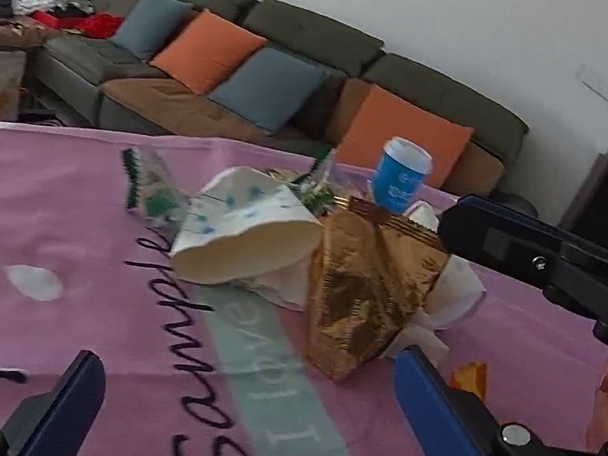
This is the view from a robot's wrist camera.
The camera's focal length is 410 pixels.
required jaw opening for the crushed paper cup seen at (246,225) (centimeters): 8.7
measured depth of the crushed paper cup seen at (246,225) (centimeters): 24.1
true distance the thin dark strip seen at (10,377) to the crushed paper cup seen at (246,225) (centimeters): 15.4
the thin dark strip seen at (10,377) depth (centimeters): 14.8
